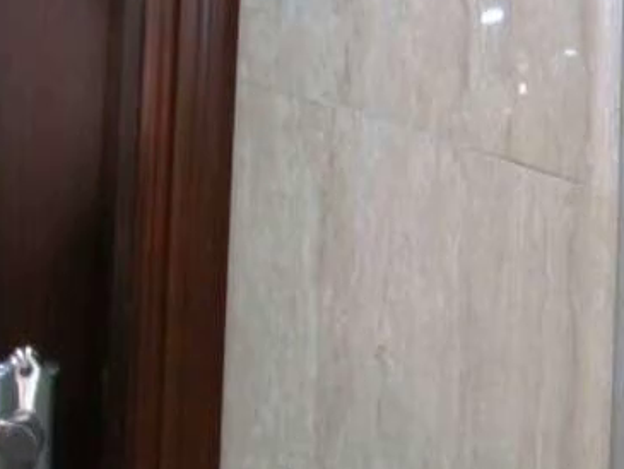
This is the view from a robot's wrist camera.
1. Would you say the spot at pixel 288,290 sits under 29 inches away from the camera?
Yes
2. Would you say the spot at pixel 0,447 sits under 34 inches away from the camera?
Yes
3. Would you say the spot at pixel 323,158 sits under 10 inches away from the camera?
No
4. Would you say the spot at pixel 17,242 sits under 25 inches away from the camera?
Yes
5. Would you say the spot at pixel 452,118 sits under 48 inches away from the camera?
Yes
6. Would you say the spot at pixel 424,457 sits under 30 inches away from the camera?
Yes
